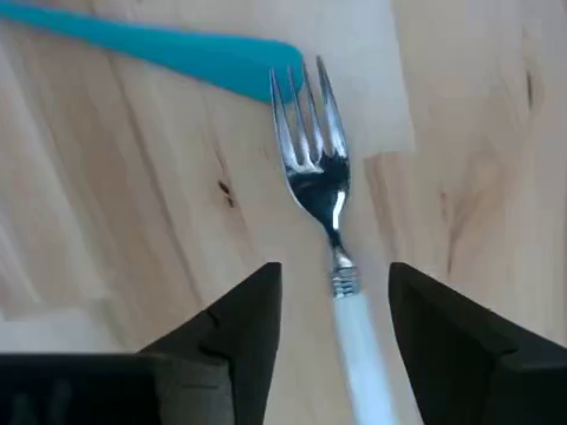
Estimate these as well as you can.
A curtain drawn across the picture starting from the left side would cover which first, the blue fork at (142, 44) or the white fork at (338, 255)?
Answer:
the blue fork
Using only one horizontal arrow key, which one, right or left, walks a crosshair from the blue fork at (142, 44) onto the white fork at (338, 255)?
Answer:
right
